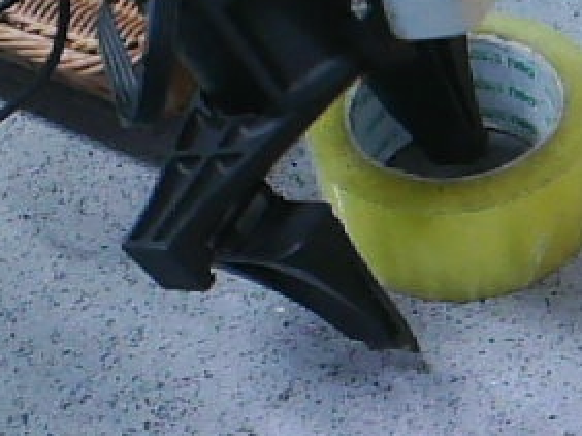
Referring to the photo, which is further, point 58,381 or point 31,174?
point 31,174

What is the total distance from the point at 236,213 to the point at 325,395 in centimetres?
9.1

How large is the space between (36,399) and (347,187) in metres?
0.135

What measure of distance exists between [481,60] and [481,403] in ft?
0.464

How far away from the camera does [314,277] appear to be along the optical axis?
0.299 meters

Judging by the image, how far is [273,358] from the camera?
1.206 feet

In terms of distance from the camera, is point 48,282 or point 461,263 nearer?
point 461,263

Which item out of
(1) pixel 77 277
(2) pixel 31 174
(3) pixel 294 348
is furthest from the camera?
(2) pixel 31 174

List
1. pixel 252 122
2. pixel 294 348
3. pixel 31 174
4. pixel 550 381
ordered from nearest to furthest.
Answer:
pixel 252 122, pixel 550 381, pixel 294 348, pixel 31 174

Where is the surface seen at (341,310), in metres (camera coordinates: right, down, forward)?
(0.016, 0.029, 0.315)

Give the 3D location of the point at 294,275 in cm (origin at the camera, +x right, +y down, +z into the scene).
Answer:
(0.1, 1.7, 29.8)

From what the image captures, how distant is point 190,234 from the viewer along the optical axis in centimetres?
28.3

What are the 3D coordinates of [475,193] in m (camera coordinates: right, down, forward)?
(0.062, -0.008, 0.337)

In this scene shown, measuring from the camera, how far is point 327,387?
0.355 meters

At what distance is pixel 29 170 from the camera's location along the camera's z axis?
46.4 cm

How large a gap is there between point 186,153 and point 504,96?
0.164 metres

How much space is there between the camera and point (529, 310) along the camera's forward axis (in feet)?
1.178

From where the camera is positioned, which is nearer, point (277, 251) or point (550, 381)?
point (277, 251)

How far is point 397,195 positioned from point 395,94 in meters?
0.034

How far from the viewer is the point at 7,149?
0.477 meters

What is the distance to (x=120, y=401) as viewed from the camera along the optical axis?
36.9 centimetres

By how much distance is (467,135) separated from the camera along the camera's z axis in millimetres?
363

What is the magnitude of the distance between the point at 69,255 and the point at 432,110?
164 mm
